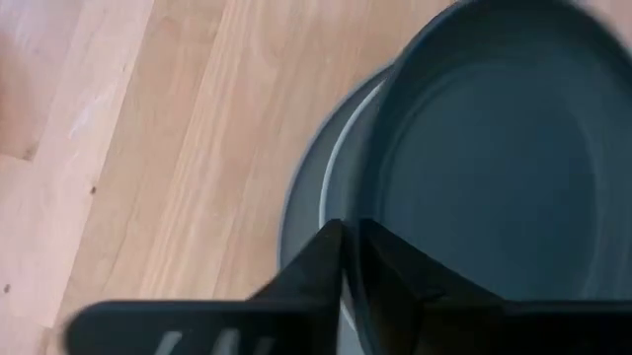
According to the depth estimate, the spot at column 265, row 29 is 203 millimeters from the camera.
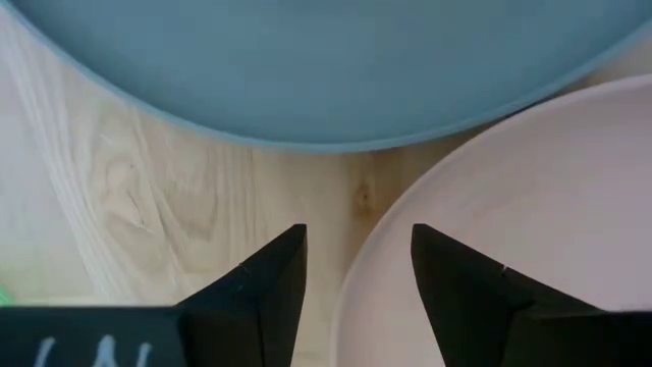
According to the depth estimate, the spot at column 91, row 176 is 138 millimeters from the camera.
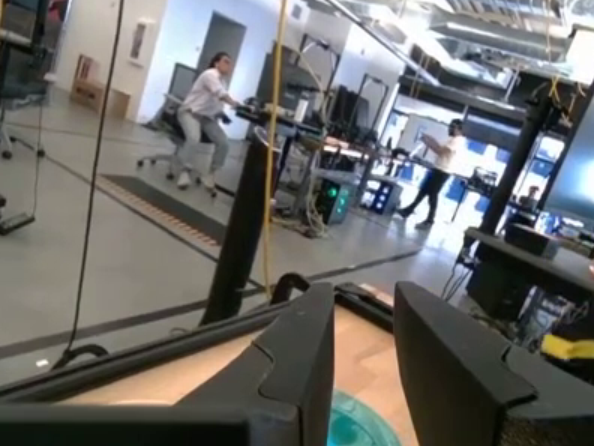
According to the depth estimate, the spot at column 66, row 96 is 5954 millimeters from the camera.
